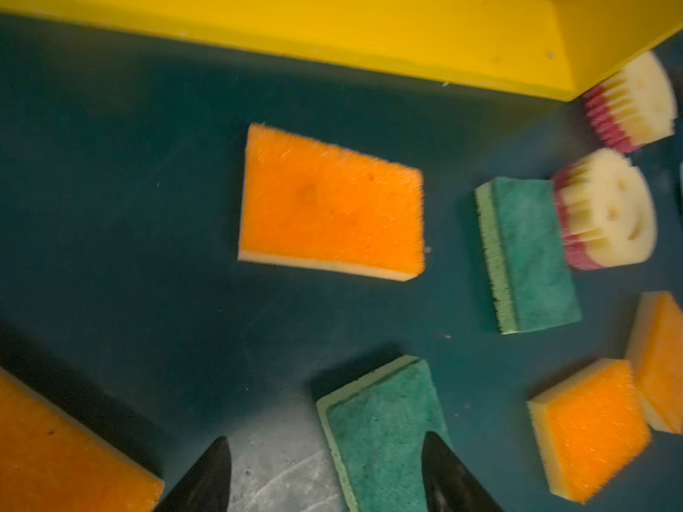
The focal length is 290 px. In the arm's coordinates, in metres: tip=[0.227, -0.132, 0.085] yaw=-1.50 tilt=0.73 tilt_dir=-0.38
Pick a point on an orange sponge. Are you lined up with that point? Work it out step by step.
Orange sponge: pixel (662, 349)
Spot straight below the gripper: (272, 406)
Gap right in the image ≈ 0.381 m
Gap up in the image ≈ 0.027 m
Image right, in the arm's axes = (cos(yaw), sin(yaw)) = (cos(-1.50), sin(-1.50)) = (0.071, -0.997)
Image up, in the arm's axes = (-sin(yaw), cos(yaw)) = (0.997, 0.071)
Move = gap right * image right + gap up * image up = 0.381 * (0.071, -0.997) + 0.027 * (0.997, 0.071) = (0.054, -0.378) m
New position = tip + move = (0.227, -0.132) + (0.054, -0.378) = (0.281, -0.510) m
Distance to move = sqrt(0.054^2 + (-0.378)^2) = 0.382 m
Lined up (within 0.02 m)? 0.382 >= 0.02, so no
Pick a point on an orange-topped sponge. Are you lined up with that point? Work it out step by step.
Orange-topped sponge: pixel (332, 203)
Spot straight below the gripper: (272, 406)
Gap right in the image ≈ 0.029 m
Gap up in the image ≈ 0.109 m
Image right, in the arm's axes = (cos(yaw), sin(yaw)) = (cos(-1.50), sin(-1.50)) = (0.071, -0.997)
Image up, in the arm's axes = (-sin(yaw), cos(yaw)) = (0.997, 0.071)
Move = gap right * image right + gap up * image up = 0.029 * (0.071, -0.997) + 0.109 * (0.997, 0.071) = (0.111, -0.021) m
New position = tip + move = (0.227, -0.132) + (0.111, -0.021) = (0.338, -0.153) m
Distance to move = sqrt(0.111^2 + (-0.021)^2) = 0.113 m
Lined up (within 0.02 m)? 0.113 >= 0.02, so no
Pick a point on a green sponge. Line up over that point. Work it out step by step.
Green sponge: pixel (531, 280)
Spot straight below the gripper: (272, 406)
Gap right in the image ≈ 0.195 m
Gap up in the image ≈ 0.077 m
Image right, in the arm's axes = (cos(yaw), sin(yaw)) = (cos(-1.50), sin(-1.50)) = (0.071, -0.997)
Image up, in the arm's axes = (-sin(yaw), cos(yaw)) = (0.997, 0.071)
Move = gap right * image right + gap up * image up = 0.195 * (0.071, -0.997) + 0.077 * (0.997, 0.071) = (0.091, -0.189) m
New position = tip + move = (0.227, -0.132) + (0.091, -0.189) = (0.318, -0.321) m
Distance to move = sqrt(0.091^2 + (-0.189)^2) = 0.210 m
Already lined up (within 0.02 m)? 0.210 >= 0.02, so no
